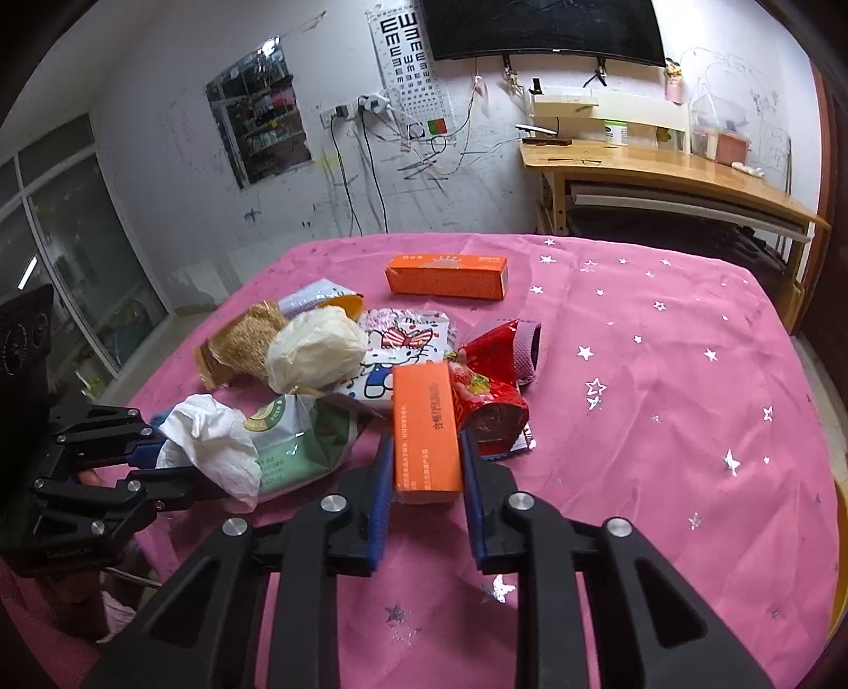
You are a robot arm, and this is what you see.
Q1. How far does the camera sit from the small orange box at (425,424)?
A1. 11.7cm

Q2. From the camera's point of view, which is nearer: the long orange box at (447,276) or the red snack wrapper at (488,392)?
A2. The red snack wrapper

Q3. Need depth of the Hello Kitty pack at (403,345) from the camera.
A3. 18.2cm

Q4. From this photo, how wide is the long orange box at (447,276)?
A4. 3.3cm

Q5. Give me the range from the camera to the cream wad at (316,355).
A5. 14.9cm

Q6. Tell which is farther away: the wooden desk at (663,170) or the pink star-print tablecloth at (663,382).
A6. The wooden desk

